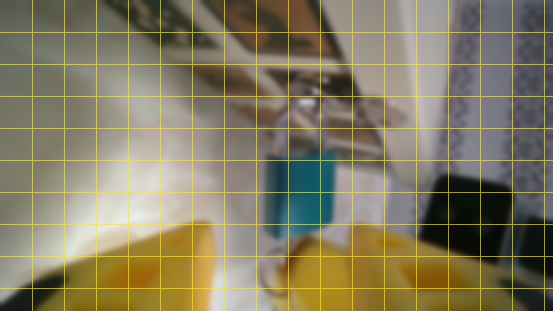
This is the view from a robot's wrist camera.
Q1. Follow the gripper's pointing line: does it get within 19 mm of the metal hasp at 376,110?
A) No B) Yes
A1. A

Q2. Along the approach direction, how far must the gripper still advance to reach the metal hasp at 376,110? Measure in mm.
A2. 28 mm

